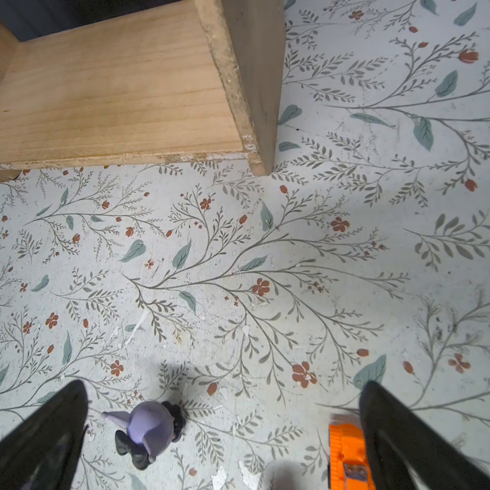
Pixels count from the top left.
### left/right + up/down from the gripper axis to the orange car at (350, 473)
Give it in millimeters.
right by 81 millimeters / down by 114 millimeters

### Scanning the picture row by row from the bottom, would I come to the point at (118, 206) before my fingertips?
no

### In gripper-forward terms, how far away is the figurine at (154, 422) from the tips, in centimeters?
6.3 centimeters

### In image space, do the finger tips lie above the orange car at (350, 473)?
yes

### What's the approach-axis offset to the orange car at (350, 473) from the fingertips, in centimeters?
2.9 centimeters

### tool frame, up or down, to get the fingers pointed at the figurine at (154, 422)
down

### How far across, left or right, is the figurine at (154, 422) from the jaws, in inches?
left by 1.9 inches

